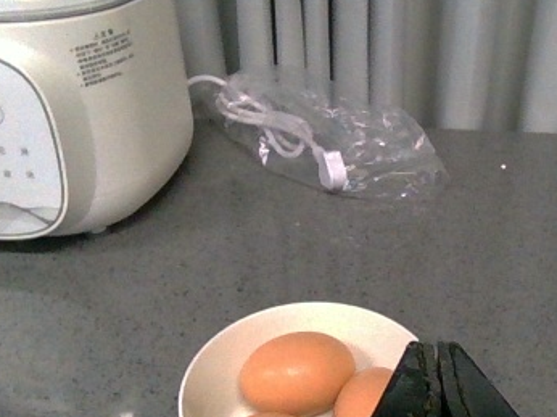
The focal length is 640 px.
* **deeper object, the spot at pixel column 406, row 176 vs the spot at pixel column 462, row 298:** The spot at pixel column 406, row 176.
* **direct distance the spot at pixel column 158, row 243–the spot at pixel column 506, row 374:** 26.9 cm.
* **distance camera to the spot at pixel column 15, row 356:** 39.7 cm.
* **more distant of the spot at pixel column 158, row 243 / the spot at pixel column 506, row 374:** The spot at pixel column 158, row 243.
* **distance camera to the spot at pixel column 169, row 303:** 43.1 cm.
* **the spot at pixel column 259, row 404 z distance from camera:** 31.5 cm.
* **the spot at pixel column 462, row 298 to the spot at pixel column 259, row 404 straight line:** 16.9 cm.
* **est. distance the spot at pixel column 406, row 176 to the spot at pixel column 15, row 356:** 32.2 cm.
